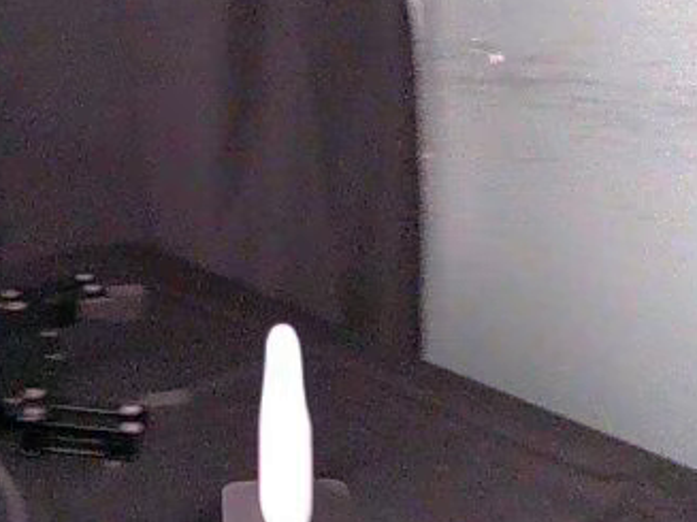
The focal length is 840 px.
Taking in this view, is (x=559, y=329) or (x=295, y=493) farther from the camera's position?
(x=559, y=329)

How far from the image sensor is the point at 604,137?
0.79m

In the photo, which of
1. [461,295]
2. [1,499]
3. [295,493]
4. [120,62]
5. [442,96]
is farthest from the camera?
[461,295]

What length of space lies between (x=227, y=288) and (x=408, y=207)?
0.806 ft

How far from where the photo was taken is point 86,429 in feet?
1.16

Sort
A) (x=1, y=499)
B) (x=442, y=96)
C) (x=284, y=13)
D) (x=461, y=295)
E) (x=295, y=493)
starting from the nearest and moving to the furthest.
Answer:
(x=295, y=493)
(x=1, y=499)
(x=284, y=13)
(x=442, y=96)
(x=461, y=295)

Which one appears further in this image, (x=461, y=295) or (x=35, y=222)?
(x=461, y=295)

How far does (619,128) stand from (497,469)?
39.9cm

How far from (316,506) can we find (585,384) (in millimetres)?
771

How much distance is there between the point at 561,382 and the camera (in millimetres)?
899

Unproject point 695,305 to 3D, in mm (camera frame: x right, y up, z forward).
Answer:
(299, -37, 784)

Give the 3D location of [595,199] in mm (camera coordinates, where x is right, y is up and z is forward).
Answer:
(226, 59, 816)

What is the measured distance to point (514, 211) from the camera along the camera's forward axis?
879 mm

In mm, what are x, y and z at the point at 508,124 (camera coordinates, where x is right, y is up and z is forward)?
(156, 137, 856)

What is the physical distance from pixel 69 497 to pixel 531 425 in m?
0.28

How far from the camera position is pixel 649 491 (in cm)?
48.4

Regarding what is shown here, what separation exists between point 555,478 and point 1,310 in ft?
1.03

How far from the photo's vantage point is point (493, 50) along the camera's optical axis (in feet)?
2.77

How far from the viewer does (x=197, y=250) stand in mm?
889

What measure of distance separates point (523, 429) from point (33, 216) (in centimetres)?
50.3

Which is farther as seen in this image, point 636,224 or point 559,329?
point 559,329

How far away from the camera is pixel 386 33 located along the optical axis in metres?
0.86

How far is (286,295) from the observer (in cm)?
93.5
